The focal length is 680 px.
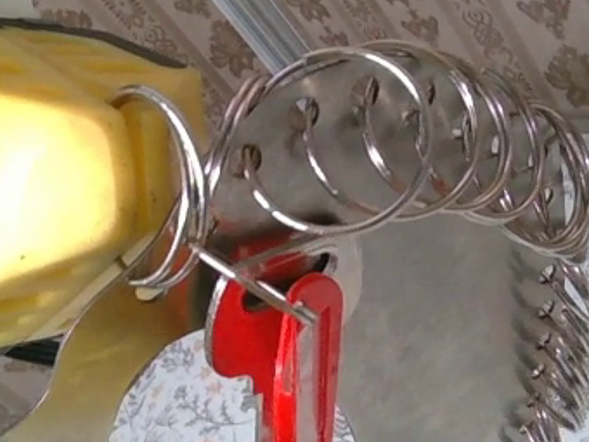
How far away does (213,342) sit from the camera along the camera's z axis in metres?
0.096

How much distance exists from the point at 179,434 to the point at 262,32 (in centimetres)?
46.6

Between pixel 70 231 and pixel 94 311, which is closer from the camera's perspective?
pixel 70 231

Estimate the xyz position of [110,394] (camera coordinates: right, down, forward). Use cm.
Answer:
(-2.8, 2.7, 10.2)

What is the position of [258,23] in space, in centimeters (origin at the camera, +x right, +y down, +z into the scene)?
(-4.2, -23.2, 80.1)

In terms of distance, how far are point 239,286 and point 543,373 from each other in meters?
0.074

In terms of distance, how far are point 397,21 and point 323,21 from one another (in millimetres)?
115

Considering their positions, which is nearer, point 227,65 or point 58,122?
point 58,122

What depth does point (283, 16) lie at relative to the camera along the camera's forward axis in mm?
802

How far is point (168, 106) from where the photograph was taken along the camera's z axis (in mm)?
84

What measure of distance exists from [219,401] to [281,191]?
55.3cm

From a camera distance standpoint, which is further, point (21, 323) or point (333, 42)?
point (333, 42)

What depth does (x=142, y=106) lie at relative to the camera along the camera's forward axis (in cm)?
8.1

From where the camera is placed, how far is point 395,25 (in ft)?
2.223

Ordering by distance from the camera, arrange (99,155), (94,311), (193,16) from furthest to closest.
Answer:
(193,16), (94,311), (99,155)

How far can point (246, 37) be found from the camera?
810mm

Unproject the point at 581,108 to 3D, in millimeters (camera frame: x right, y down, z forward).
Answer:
(250, -98, 597)

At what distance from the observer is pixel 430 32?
65.3cm

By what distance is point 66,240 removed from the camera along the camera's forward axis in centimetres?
7.5

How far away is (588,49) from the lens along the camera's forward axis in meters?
0.540

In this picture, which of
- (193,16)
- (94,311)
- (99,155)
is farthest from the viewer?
(193,16)

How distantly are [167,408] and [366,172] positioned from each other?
61.1cm

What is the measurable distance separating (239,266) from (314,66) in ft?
0.094
